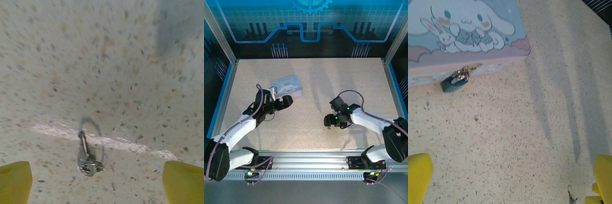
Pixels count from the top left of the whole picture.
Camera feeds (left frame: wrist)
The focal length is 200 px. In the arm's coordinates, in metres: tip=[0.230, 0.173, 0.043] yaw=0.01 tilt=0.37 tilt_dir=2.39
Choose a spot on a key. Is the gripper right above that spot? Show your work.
Key: at (85, 154)
Where the gripper would land: (110, 142)
Gap right in the image ≈ -0.016 m
Gap up in the image ≈ -0.009 m
Image right, in the arm's axes = (cos(yaw), sin(yaw)) = (cos(0.01), sin(0.01)) = (1.000, 0.010)
Image up, in the arm's axes = (-sin(yaw), cos(yaw)) = (-0.010, 1.000)
Move = gap right × image right + gap up × image up = -0.016 × (1.000, 0.010) + (-0.009) × (-0.010, 1.000) = (-0.016, -0.009) m
Target = tip + move = (0.230, 0.173) + (-0.016, -0.009) = (0.214, 0.164) m
Distance to move = √((-0.016)² + (-0.009)²) = 0.018 m
Lined up (within 0.02 m)? 0.018 < 0.02, so yes
